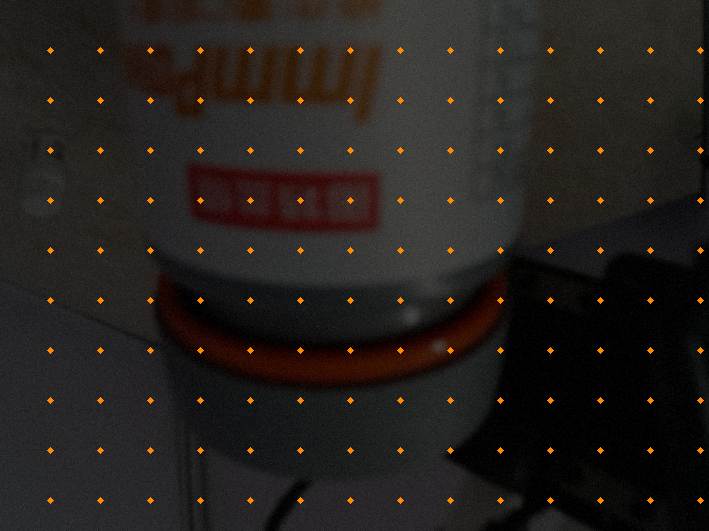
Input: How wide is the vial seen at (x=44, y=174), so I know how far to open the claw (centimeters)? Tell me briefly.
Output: Just about 3.2 centimetres.
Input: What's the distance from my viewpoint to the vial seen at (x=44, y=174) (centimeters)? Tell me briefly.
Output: Somewhere near 44.9 centimetres.
